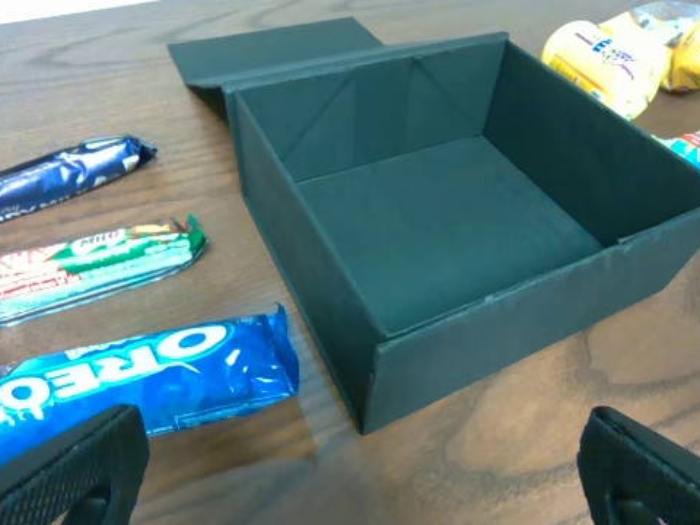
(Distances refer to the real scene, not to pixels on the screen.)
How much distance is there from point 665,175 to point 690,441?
0.14 m

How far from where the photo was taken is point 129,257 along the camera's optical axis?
0.26 m

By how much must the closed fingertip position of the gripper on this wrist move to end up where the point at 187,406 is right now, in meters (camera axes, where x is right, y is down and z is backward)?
(-0.068, 0.025, -0.101)

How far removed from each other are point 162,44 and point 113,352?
1.217 ft

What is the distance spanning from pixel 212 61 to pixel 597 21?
44.6 cm

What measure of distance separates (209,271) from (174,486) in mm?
119

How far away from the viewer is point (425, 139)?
349mm

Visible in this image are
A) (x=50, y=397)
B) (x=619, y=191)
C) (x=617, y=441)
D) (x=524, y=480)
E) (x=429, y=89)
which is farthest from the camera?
(x=429, y=89)

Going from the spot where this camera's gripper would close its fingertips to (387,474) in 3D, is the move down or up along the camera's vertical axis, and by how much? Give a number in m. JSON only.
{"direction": "down", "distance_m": 0.059}

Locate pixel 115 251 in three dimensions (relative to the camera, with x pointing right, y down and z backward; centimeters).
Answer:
(-12.5, -0.6, -25.5)

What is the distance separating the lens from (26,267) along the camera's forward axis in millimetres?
241

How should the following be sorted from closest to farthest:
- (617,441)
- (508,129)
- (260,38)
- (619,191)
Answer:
(617,441) < (619,191) < (508,129) < (260,38)

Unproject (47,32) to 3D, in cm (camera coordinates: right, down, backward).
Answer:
(-29.8, -22.7, -46.9)

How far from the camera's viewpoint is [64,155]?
0.987 feet

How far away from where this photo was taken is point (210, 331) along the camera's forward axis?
212mm

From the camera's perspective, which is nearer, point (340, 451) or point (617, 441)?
point (617, 441)

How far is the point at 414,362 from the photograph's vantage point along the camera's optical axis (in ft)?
0.60

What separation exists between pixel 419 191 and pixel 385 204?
2.8cm

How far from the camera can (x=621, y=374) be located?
0.24m

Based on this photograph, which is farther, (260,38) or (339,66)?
(260,38)

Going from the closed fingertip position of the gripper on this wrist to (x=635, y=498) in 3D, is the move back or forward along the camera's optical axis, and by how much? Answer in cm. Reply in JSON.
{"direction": "back", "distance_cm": 1.9}

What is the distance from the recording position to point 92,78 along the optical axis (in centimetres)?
41.5

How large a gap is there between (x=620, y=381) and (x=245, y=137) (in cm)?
23.6

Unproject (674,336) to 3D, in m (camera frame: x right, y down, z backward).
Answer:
(0.183, 0.042, -0.261)

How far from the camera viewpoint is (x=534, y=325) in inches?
8.49

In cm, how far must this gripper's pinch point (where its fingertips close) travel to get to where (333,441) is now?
13.0

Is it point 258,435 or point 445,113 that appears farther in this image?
point 445,113
